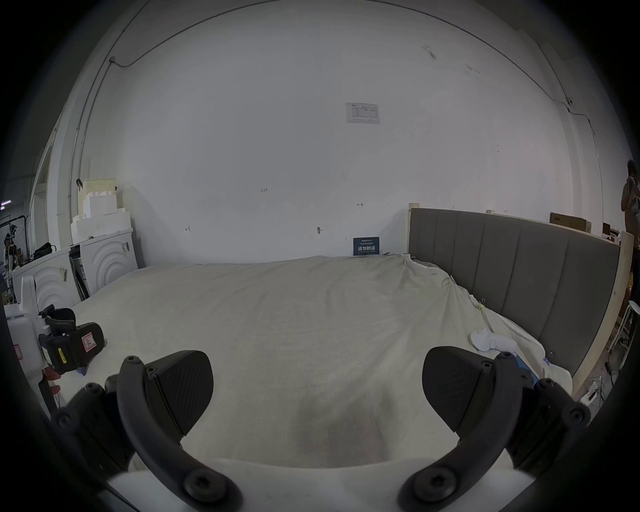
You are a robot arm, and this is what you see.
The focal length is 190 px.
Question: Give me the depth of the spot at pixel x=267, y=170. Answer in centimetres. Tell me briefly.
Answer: In camera coordinates, the spot at pixel x=267, y=170 has a depth of 109.9 centimetres.

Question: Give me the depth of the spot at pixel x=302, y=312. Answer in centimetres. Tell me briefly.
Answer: In camera coordinates, the spot at pixel x=302, y=312 has a depth of 57.4 centimetres.

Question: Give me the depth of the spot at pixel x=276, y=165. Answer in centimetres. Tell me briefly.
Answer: In camera coordinates, the spot at pixel x=276, y=165 has a depth of 109.2 centimetres.

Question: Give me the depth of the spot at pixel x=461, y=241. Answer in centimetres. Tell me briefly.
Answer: In camera coordinates, the spot at pixel x=461, y=241 has a depth of 59.8 centimetres.

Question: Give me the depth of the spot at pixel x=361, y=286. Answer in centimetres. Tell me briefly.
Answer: In camera coordinates, the spot at pixel x=361, y=286 has a depth of 72.5 centimetres.

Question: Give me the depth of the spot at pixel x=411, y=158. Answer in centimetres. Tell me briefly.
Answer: In camera coordinates, the spot at pixel x=411, y=158 has a depth of 107.8 centimetres.

